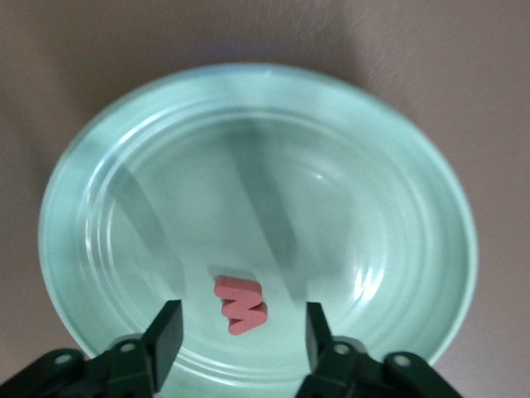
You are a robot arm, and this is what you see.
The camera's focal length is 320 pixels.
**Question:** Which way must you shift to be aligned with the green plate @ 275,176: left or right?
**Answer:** For the green plate @ 275,176, it's right.

